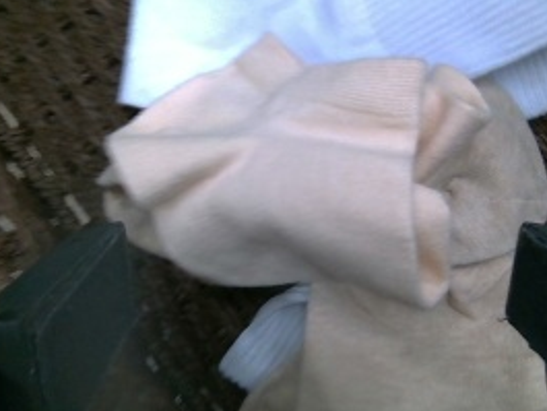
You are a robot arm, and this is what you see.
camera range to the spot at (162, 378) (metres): 0.18
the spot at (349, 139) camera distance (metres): 0.13
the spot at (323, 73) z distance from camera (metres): 0.15
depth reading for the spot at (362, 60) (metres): 0.14
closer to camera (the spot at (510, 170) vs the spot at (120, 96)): spot at (510, 170)
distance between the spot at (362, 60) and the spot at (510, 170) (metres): 0.06
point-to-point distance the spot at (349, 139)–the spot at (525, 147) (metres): 0.07
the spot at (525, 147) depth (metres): 0.16
